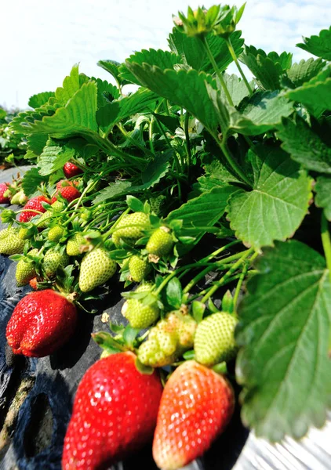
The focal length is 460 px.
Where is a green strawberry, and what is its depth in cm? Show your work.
Position in the image: (168, 340)
Opposite edges: (143, 363), (191, 317)
Size in pixels = √((191 - 143)² + (363 - 317)²) = 66 px
True size ≈ 3.0 cm
Depth = focal length · true size / size in pixels = 460 · 3.0 / 66 = 20.9 cm
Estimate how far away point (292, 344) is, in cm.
17.5
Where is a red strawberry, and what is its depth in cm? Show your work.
Position in the image: (110, 413)
Opposite edges: (76, 469), (134, 355)
Size in pixels = √((134 - 76)² + (469 - 355)²) = 128 px
True size ≈ 5.7 cm
Depth = focal length · true size / size in pixels = 460 · 5.7 / 128 = 20.5 cm
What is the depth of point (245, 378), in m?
0.169
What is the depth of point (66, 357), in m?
0.288
